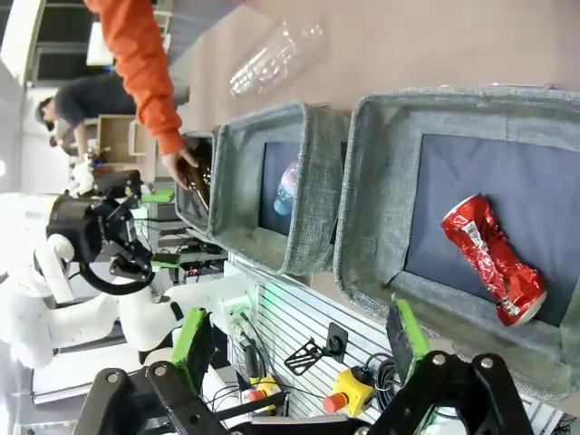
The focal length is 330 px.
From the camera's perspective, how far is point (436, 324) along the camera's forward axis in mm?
295

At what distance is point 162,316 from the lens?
811 mm

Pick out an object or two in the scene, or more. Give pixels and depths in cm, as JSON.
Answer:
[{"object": "basket", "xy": [371, 198], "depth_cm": 37.3}, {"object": "red can", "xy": [493, 257], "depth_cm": 25.2}]

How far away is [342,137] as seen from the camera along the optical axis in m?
0.399

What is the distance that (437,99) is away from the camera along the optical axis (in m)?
0.261

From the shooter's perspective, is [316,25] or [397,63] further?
[316,25]

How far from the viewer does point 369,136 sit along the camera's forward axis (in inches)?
13.32

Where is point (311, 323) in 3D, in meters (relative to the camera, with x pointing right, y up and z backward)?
(0.050, -0.233, -0.769)

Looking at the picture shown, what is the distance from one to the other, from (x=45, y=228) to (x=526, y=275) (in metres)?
0.523

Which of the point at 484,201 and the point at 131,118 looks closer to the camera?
the point at 484,201

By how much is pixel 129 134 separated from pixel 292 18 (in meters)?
2.047

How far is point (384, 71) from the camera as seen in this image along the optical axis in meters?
0.384

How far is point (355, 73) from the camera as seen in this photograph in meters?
0.425

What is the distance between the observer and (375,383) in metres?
0.583

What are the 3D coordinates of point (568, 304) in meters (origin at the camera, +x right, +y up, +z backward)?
(0.254, -0.071, -0.216)

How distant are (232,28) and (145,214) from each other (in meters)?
1.629

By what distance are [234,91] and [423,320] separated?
63.9 centimetres

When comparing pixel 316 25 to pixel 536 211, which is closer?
pixel 536 211
